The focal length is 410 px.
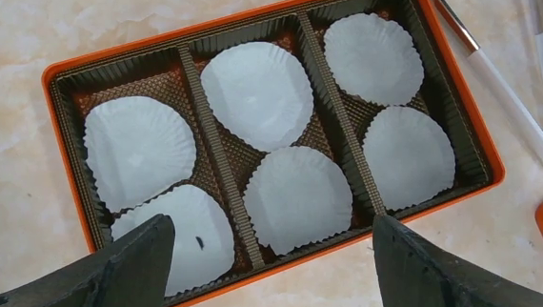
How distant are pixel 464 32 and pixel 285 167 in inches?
8.68

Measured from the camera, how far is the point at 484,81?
41.3cm

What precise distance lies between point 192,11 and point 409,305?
35.3 cm

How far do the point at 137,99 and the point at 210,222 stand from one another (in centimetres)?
12.3

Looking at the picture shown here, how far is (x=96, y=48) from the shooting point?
374 mm

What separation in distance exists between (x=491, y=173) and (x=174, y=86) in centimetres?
28.0

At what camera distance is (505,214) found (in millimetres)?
384

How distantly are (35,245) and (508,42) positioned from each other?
0.485 m

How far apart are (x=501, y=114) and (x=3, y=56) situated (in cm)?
46.8

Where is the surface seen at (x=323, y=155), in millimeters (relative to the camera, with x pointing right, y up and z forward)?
(45, -2, 355)

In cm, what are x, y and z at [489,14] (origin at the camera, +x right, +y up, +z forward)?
(22.7, 14.4, 43.2)

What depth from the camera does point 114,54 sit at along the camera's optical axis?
0.325 m

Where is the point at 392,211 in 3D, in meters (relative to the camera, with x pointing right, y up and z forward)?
(0.105, -0.050, 0.354)

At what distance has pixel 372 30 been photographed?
15.51 inches

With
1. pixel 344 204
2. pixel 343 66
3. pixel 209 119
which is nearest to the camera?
pixel 209 119

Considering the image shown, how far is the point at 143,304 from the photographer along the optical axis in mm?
114

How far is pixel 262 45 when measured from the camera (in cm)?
37.3

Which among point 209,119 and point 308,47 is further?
point 308,47

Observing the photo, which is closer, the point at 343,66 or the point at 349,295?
the point at 349,295

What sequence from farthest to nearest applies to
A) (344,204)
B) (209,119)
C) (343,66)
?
(343,66)
(344,204)
(209,119)

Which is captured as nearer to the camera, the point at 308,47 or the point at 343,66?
the point at 308,47

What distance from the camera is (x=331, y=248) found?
306mm

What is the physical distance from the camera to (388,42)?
0.390 meters
